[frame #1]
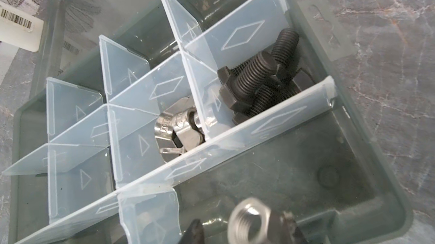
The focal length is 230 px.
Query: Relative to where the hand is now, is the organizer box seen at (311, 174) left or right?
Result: Looks like right.
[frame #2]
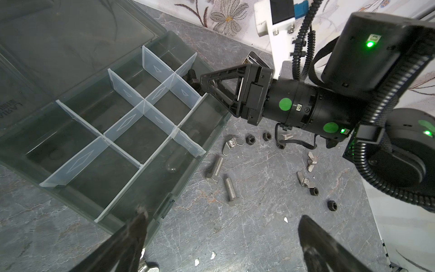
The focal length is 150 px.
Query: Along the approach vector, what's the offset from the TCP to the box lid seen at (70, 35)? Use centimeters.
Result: Still 24.7 cm.
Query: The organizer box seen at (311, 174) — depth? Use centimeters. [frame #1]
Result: The depth is 15.3 cm.
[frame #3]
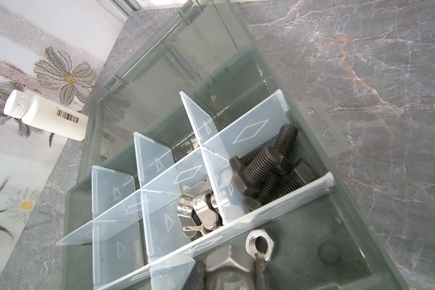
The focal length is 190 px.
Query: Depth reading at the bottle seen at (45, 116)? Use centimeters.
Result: Maybe 31.8 cm.
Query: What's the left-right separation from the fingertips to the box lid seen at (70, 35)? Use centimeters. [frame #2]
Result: Roughly 25.9 cm to the left for the box lid seen at (70, 35).
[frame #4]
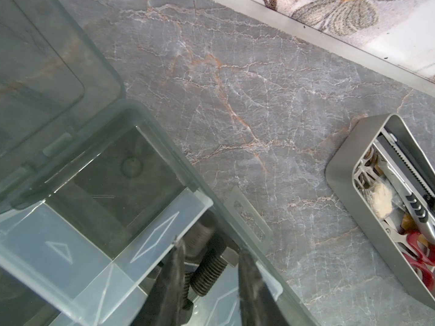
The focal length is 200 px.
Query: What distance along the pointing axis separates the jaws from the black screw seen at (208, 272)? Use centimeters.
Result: 2.8 cm.
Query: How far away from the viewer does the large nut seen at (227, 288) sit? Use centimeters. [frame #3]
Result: Depth: 9.1 cm.
